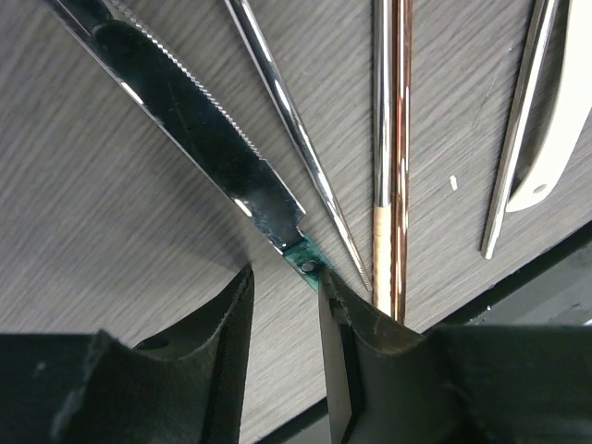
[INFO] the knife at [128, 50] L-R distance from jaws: 4 centimetres left
